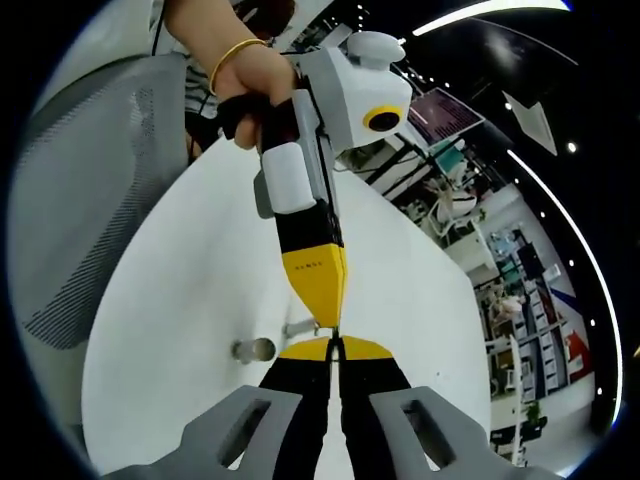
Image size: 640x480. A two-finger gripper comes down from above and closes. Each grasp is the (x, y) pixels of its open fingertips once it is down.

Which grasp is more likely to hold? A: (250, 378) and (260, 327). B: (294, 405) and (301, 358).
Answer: A

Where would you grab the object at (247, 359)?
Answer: [[247, 329], [256, 373]]

